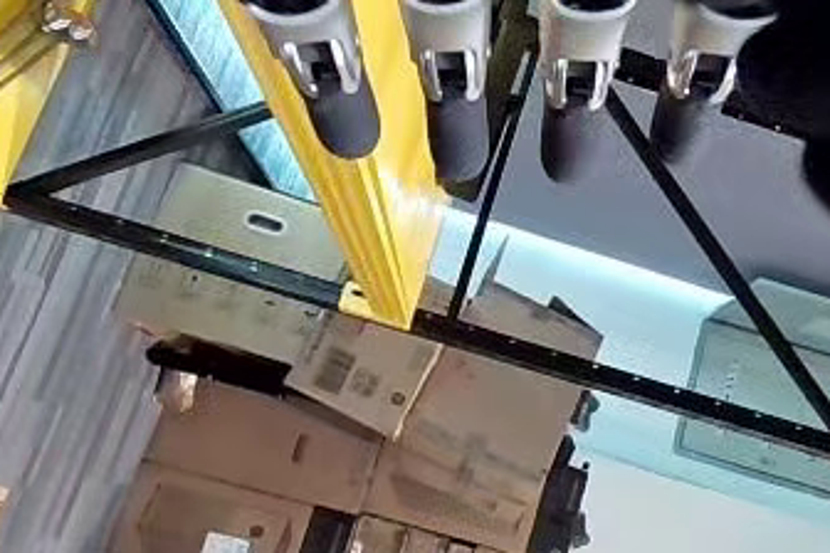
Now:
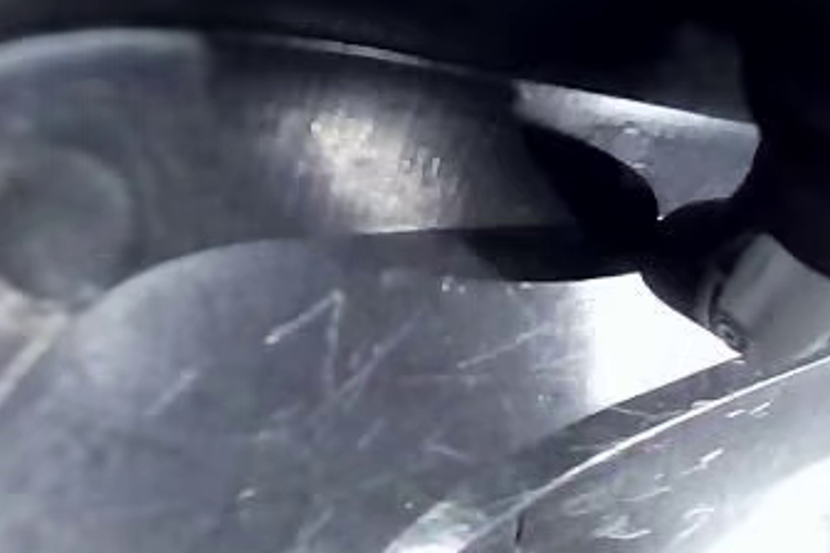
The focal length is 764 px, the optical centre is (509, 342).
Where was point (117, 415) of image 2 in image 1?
out of view
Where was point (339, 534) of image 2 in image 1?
out of view
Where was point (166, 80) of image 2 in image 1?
out of view
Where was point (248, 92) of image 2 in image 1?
out of view
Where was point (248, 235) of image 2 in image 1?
out of view
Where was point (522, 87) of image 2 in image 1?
out of view
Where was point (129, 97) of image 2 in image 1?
out of view
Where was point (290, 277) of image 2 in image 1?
out of view
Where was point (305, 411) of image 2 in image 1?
out of view
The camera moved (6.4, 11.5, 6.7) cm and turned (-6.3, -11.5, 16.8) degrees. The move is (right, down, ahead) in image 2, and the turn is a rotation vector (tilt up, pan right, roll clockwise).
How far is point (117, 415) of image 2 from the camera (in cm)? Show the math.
Match in image 1: out of view, so can't triangulate
Depth ≈ 6.1 cm
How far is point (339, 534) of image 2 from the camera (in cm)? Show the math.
Match in image 1: out of view, so can't triangulate
Depth ≈ 9.2 cm
